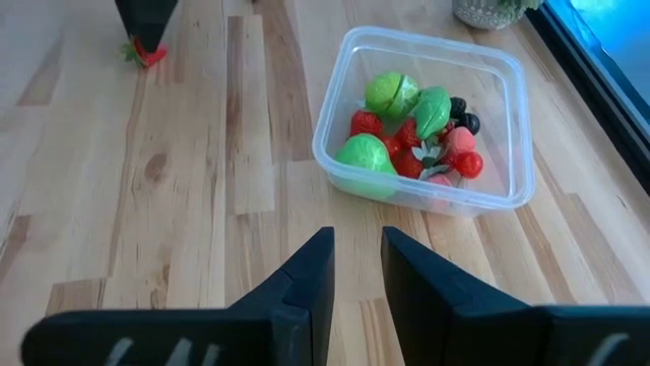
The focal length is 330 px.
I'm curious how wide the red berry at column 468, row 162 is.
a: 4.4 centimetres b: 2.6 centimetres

b

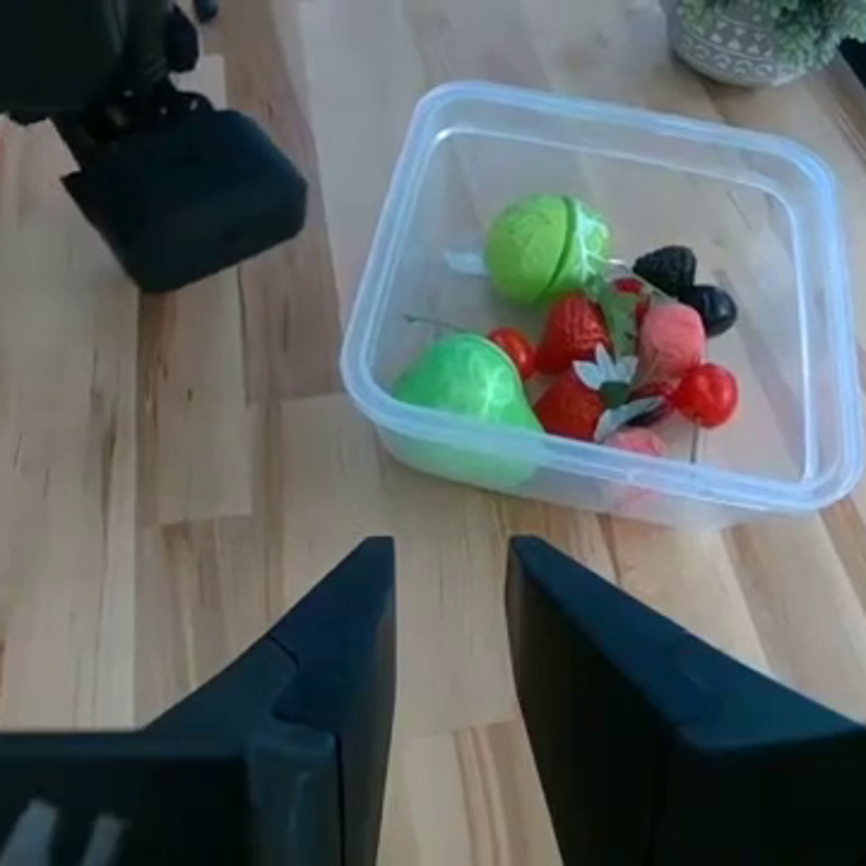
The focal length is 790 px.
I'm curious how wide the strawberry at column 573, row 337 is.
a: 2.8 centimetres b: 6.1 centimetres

a

